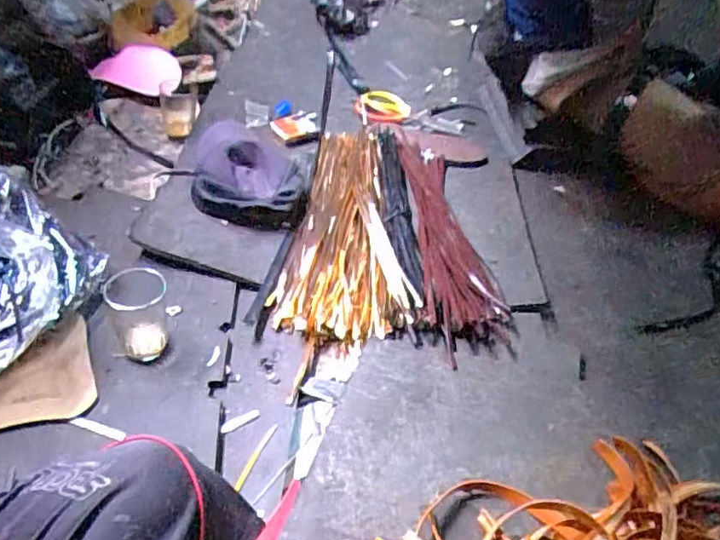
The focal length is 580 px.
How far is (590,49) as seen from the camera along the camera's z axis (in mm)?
1008

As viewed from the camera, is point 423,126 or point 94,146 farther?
point 423,126

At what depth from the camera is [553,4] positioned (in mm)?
962

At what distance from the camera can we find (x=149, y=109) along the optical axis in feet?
3.478

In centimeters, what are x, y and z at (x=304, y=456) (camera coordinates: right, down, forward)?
(-6.0, 20.3, 63.1)

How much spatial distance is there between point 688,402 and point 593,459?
16.8cm

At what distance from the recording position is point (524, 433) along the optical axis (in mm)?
643

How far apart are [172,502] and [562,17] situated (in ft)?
3.057

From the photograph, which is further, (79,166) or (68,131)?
(68,131)

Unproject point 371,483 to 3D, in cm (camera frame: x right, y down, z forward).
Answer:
(1.2, 21.9, 59.6)

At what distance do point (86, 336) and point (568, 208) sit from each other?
0.770 metres

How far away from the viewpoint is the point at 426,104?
4.202 ft

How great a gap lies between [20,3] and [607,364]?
129.7cm

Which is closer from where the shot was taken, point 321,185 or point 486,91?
point 321,185

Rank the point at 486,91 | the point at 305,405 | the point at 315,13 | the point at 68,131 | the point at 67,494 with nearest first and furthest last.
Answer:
the point at 67,494
the point at 305,405
the point at 68,131
the point at 486,91
the point at 315,13

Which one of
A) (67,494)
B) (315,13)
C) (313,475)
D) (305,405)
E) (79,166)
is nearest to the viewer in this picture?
(67,494)

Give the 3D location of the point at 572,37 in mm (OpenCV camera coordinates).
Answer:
(353, -386, 986)

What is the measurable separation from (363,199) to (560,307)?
0.349 metres

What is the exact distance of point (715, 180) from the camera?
0.988 meters

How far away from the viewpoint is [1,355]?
578 mm

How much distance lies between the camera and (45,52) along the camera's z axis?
111.7 cm

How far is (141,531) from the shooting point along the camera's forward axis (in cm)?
37.6

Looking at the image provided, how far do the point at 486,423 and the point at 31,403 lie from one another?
494mm
